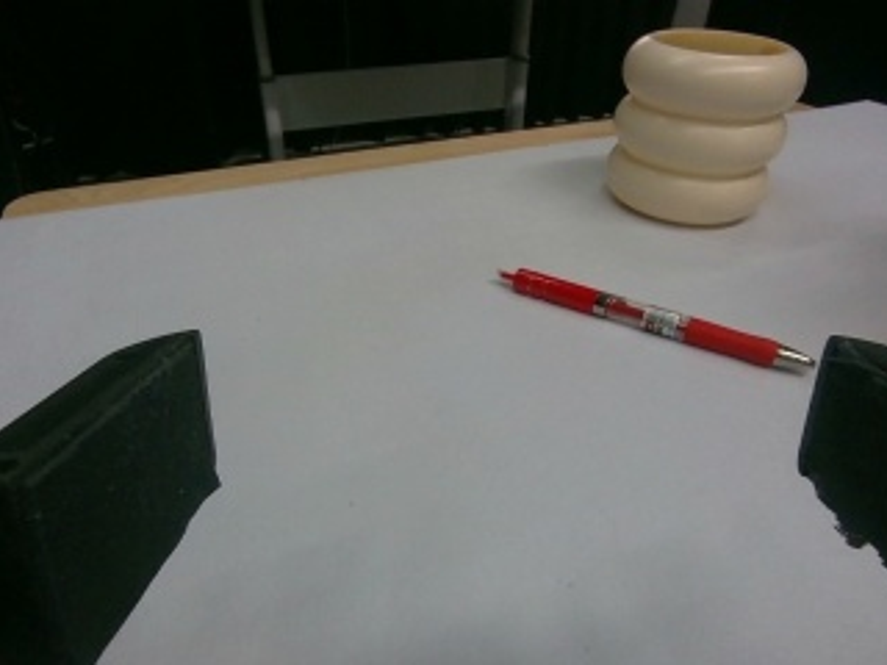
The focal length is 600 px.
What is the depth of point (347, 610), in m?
0.172
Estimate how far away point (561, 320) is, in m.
0.293
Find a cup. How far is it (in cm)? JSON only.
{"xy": [716, 81], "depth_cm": 32.5}
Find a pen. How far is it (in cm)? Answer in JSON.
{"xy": [663, 322], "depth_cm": 27.7}
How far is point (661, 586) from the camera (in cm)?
18.0
